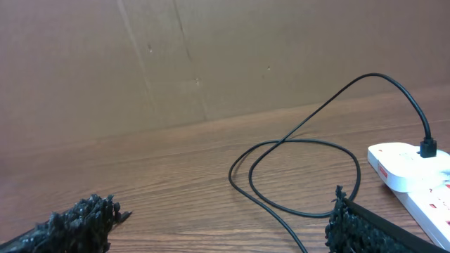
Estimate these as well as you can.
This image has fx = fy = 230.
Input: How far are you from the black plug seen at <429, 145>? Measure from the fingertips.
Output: 281 mm
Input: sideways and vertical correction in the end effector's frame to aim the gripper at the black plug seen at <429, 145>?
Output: 231 mm to the right, 54 mm down
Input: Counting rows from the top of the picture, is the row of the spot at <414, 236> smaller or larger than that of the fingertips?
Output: larger
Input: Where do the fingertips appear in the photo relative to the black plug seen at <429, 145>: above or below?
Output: below
